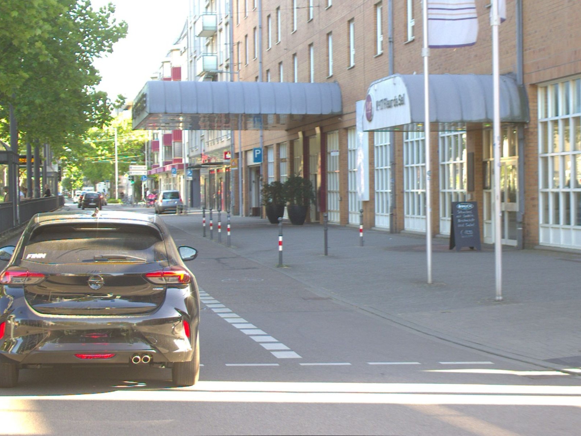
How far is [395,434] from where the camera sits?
8.24m

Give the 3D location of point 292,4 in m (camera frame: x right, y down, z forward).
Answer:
(0.12, -10.60, 62.14)

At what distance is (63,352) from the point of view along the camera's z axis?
9302mm

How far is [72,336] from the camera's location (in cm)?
919

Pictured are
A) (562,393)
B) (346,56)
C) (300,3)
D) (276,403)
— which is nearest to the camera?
(276,403)

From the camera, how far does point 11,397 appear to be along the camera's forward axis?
9430 millimetres

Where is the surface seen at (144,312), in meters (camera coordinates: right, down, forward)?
(-1.09, 0.70, 9.26)

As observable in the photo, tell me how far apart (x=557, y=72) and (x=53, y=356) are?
793 inches

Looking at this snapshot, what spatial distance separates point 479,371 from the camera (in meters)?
11.6

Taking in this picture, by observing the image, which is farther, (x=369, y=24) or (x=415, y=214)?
(x=369, y=24)

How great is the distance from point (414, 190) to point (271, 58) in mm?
28526

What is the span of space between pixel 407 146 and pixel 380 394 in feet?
100

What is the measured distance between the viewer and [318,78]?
5482 cm

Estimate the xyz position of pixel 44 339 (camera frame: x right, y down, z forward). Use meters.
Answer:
(-1.82, 0.89, 9.23)

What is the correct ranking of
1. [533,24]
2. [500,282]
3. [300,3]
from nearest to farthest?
[500,282]
[533,24]
[300,3]

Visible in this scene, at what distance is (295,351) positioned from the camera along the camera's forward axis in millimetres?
12616

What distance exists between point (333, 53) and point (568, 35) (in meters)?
25.4

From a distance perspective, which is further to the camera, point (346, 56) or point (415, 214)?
point (346, 56)

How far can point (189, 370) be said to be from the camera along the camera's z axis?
9640 mm

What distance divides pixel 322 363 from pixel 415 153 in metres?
28.5

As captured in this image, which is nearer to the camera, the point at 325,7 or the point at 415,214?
the point at 415,214

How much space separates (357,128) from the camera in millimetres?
47717

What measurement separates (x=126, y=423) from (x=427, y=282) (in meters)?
12.7
